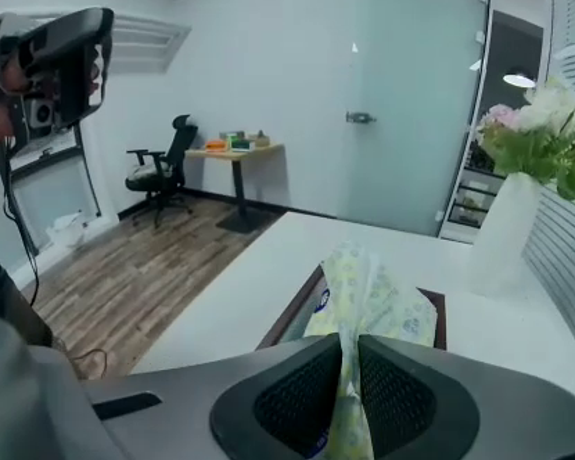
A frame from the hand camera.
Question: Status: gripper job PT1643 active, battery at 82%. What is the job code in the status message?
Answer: The job code is PT1643.

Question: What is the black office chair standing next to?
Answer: It is next to a small table with a light wooden top.

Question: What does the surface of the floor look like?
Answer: It has a brown wood-plank pattern.

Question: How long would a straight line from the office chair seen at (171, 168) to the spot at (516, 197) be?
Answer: around 2.48m

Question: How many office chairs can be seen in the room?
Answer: One

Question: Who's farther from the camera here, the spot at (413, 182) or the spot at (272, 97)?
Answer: the spot at (272, 97)

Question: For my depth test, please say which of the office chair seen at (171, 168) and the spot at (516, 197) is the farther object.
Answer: the office chair seen at (171, 168)

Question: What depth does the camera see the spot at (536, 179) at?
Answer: around 0.14m

